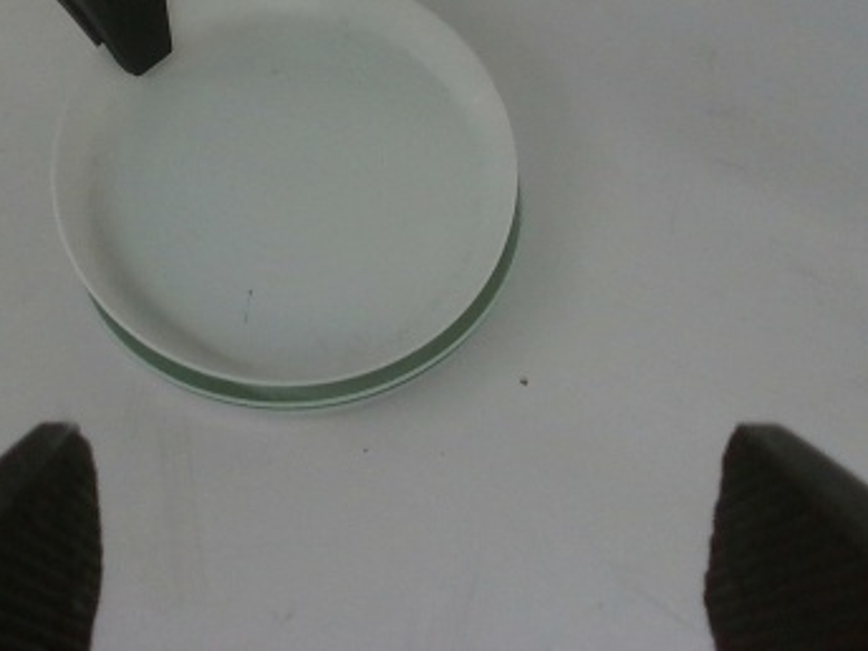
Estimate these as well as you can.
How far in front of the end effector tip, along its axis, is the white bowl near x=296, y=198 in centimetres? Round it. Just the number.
37
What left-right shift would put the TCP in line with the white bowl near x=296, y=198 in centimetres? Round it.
left 3
